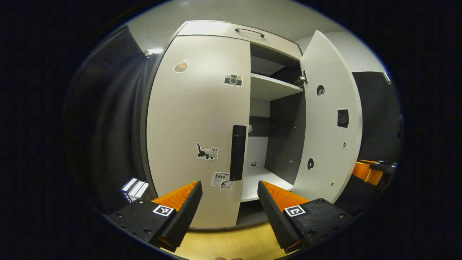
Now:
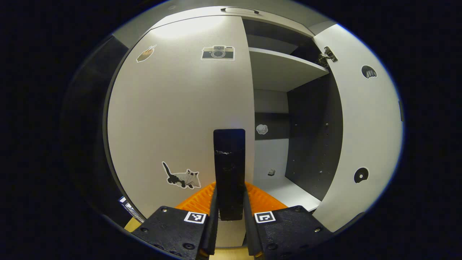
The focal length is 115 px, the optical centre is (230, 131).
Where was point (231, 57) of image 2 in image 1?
[240, 84]
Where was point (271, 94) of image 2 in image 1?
[258, 102]
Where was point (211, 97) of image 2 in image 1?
[228, 108]
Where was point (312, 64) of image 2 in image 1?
[291, 85]
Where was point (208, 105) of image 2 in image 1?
[226, 112]
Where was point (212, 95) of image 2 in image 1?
[228, 107]
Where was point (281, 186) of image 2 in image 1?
[261, 174]
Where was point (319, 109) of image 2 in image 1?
[292, 117]
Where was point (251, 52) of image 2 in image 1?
[251, 78]
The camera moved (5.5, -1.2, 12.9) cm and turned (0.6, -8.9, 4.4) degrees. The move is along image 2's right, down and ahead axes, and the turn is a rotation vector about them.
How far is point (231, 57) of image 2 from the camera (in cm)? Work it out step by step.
In image 1: (240, 84)
Lens distortion: too large to triangulate
Depth ≈ 13.1 cm
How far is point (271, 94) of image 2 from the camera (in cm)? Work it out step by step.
In image 1: (258, 102)
Lens distortion: too large to triangulate
Depth ≈ 43.5 cm
